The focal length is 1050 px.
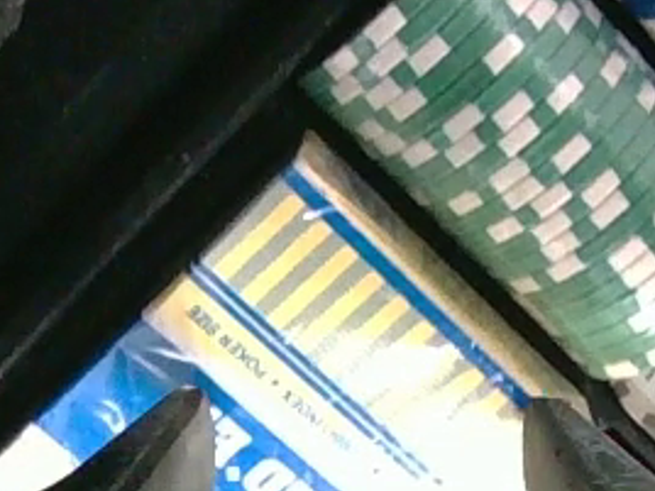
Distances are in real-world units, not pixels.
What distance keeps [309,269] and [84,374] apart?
0.125ft

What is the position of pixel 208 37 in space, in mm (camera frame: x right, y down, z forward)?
(-16, -28, 144)

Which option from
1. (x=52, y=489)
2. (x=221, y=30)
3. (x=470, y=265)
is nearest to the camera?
(x=52, y=489)

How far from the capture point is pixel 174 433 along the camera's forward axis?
4.91 inches

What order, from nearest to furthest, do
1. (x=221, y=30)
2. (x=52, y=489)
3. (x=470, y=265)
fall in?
1. (x=52, y=489)
2. (x=221, y=30)
3. (x=470, y=265)

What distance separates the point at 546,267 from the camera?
15.3cm

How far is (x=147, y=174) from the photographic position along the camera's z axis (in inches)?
5.79

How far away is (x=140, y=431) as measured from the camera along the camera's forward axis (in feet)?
0.41

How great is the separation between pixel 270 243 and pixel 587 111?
4.7 cm

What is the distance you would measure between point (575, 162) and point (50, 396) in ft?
0.28

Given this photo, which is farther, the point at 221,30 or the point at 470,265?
the point at 470,265

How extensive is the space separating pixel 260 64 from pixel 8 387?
61 millimetres

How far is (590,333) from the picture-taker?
6.18 inches

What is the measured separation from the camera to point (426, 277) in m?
0.15

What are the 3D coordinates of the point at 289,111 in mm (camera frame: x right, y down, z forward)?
(-6, -20, 161)

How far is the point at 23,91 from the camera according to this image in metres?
0.14

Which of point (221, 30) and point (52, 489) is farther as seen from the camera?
point (221, 30)

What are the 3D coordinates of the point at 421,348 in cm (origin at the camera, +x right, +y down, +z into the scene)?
(1.4, 1.5, 15.1)

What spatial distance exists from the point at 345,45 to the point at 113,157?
3.5 cm

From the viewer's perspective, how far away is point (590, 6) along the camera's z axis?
0.496 feet

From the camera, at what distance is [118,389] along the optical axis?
0.513ft

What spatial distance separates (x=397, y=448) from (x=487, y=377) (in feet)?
0.06
